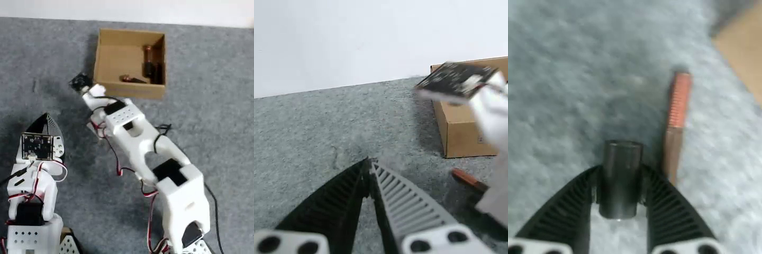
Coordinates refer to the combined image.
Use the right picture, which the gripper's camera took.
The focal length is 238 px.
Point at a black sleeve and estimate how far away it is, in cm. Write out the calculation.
Position in the image: (621, 158)
Endpoints: (595, 180), (642, 178)
Apparent size = sqrt((642 - 595)^2 + (180 - 178)^2) = 47 px
Actual size ≈ 2.2 cm
Depth = focal length * actual size / apparent size = 238 * 2.2 / 47 = 11.1 cm
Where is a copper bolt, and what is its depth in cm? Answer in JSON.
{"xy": [675, 120], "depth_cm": 11.8}
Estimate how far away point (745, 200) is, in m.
0.131
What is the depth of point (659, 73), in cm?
12.3
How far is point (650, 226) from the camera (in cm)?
8.5
